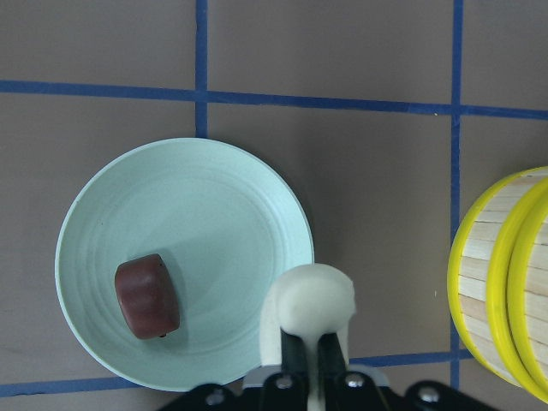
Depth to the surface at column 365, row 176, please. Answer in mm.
About 369 mm.

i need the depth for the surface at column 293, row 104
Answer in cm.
About 35.6 cm.

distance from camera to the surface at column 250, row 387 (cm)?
About 12.1 cm.

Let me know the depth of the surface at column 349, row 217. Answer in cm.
About 36.6 cm.

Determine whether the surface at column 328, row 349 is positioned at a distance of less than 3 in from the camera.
No.

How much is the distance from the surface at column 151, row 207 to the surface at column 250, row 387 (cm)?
About 23.7 cm.

